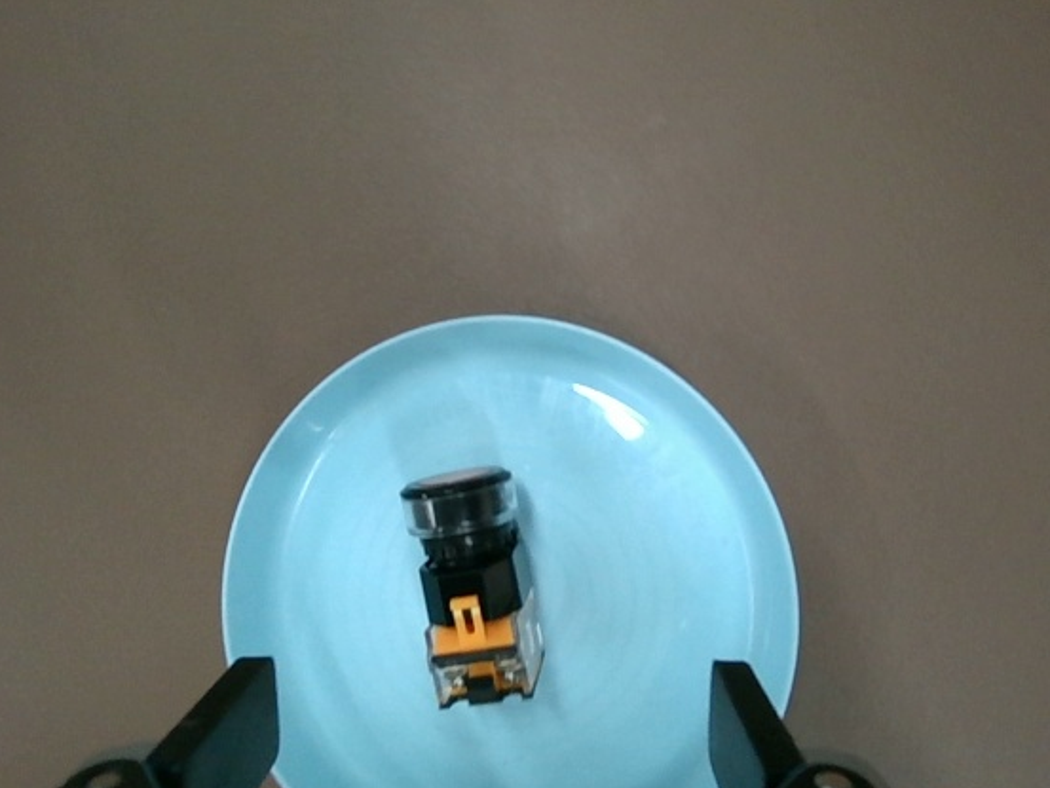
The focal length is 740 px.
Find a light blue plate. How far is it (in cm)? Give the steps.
Pixel: (654, 536)
Opposite edges: (225, 593), (794, 593)
Span in pixels = 794 - 225 = 569 px
Actual span: about 18.4 cm
Depth = focal length * actual span / span in pixels = 740 * 18.4 / 569 = 23.9 cm
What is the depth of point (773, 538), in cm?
22.3
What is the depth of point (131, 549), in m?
0.27
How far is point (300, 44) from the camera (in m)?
0.27
